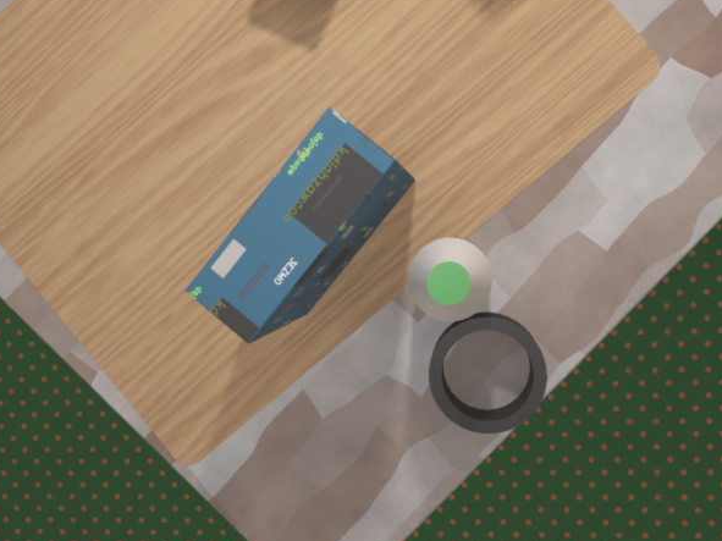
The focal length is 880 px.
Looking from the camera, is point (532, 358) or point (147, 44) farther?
point (147, 44)

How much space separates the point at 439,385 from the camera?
0.741 metres

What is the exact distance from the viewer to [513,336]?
28.81 inches

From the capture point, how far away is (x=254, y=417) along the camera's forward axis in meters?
0.811

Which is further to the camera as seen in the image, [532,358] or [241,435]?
[241,435]

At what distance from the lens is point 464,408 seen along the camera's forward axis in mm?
764

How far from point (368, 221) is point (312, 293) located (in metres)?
0.075

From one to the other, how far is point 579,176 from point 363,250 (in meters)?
0.200

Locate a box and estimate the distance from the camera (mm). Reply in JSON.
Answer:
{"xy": [301, 230], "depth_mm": 577}

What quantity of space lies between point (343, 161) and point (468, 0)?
11.02 inches

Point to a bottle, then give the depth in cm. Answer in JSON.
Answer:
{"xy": [450, 279], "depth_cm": 61.3}

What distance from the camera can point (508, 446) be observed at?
166.7cm

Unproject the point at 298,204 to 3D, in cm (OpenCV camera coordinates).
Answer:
(-4.1, -4.3, 57.6)

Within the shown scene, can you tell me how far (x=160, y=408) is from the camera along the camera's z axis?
82.0 cm

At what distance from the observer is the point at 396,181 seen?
2.155ft

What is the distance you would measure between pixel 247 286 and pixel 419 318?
24.4cm

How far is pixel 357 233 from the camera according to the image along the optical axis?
68.1 centimetres

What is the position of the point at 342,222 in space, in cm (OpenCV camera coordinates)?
(-1.2, -3.1, 57.3)
